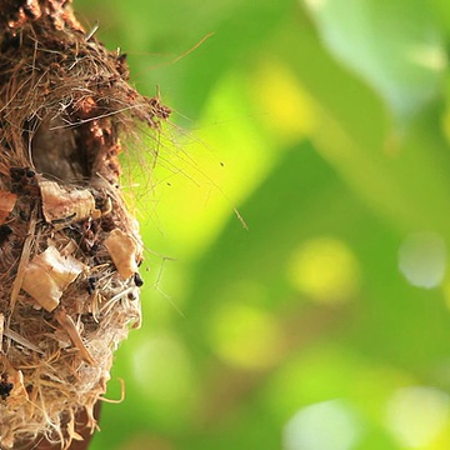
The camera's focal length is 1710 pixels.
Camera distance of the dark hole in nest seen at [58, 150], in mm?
About 455 mm.
